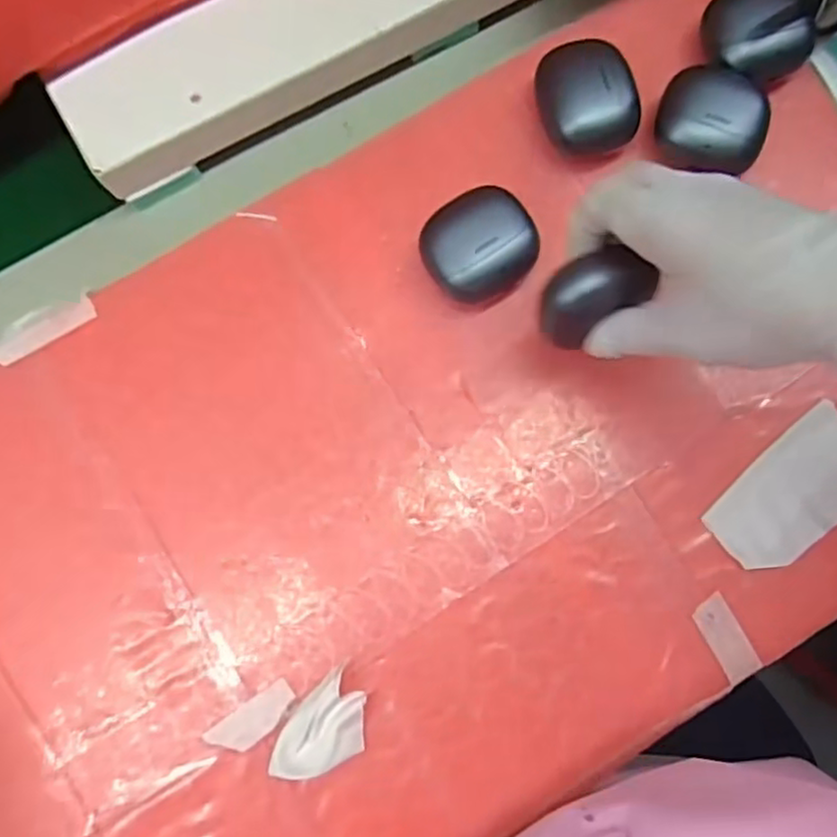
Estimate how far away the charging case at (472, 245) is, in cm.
35.8
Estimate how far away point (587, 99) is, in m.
0.36
